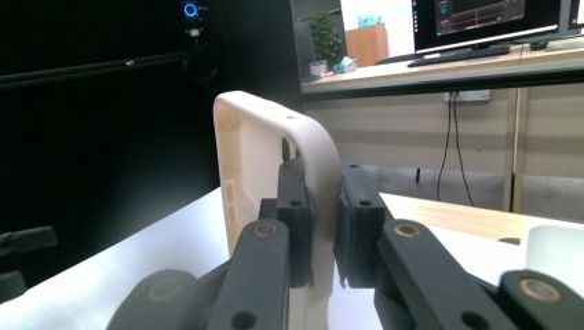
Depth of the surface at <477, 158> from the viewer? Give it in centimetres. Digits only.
136.2
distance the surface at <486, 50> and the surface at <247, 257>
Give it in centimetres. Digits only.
176.7
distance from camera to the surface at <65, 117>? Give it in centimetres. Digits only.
112.3
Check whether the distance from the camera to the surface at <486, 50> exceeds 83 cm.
yes
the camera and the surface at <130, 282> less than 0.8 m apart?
yes
